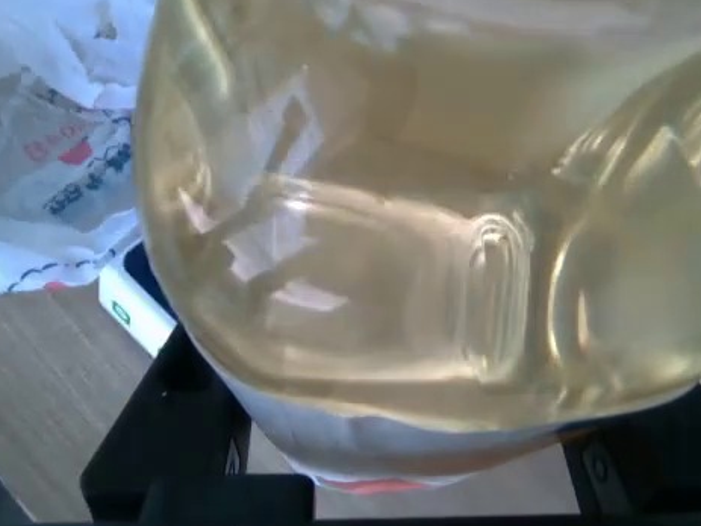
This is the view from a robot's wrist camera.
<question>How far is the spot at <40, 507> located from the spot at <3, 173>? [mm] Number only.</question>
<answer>245</answer>
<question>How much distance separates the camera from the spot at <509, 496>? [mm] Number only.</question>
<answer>406</answer>
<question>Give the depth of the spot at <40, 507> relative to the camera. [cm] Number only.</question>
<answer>30.0</answer>
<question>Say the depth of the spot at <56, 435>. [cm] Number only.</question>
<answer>31.8</answer>
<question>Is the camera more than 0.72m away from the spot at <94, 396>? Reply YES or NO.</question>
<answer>NO.</answer>
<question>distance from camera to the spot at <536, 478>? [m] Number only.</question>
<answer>0.419</answer>
